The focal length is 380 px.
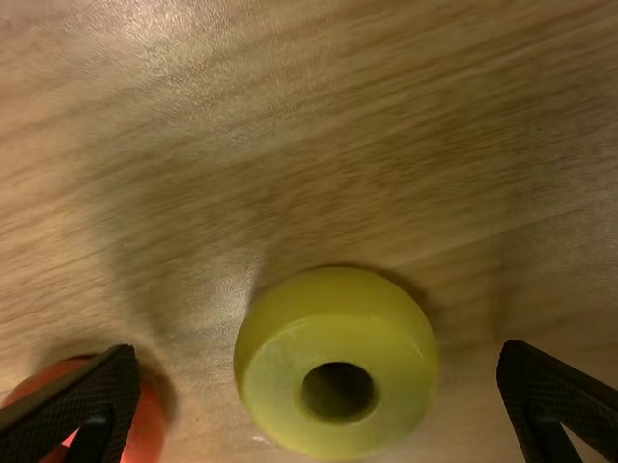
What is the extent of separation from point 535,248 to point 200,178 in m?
0.081

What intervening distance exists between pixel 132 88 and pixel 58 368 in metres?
0.077

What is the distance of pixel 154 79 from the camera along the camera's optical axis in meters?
0.078

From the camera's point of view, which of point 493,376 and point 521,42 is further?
point 493,376

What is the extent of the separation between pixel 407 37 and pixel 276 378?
76 millimetres

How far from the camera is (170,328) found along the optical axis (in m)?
0.102

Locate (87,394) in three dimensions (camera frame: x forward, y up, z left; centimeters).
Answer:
(6.6, -2.9, 3.9)

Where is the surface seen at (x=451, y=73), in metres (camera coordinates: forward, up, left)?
(0.077, 0.032, -0.028)

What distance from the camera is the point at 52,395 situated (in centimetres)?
6.4

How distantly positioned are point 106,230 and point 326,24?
69 millimetres

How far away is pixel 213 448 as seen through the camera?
120 mm

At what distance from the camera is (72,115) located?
82 mm

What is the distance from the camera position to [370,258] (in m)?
0.093

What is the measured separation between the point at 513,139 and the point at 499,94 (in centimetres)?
1.0

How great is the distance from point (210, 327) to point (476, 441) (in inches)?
3.46

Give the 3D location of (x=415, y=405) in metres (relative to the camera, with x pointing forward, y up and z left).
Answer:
(0.085, -0.040, -0.023)

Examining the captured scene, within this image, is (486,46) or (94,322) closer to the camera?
(486,46)

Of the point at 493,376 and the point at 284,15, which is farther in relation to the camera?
the point at 493,376

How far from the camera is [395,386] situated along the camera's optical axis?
3.25 inches

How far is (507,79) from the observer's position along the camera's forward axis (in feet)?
0.252

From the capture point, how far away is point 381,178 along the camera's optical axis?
0.085 metres
